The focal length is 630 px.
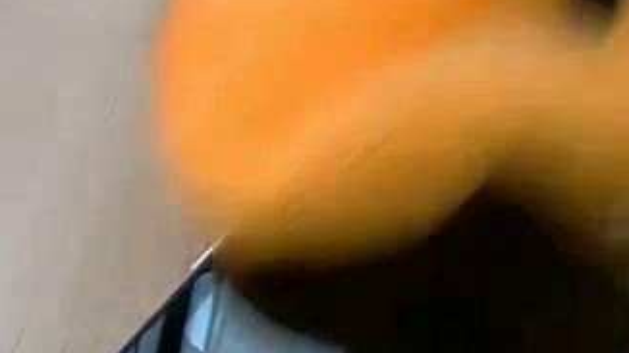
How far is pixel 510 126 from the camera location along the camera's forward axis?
92 millimetres

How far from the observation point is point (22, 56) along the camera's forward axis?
7.27 inches

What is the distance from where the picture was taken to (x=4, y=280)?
0.512 feet

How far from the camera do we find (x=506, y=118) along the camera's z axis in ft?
0.30

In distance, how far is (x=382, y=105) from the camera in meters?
0.09

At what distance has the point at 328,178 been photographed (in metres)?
0.09

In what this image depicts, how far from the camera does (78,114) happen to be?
176mm

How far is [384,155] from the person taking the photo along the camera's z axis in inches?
3.65
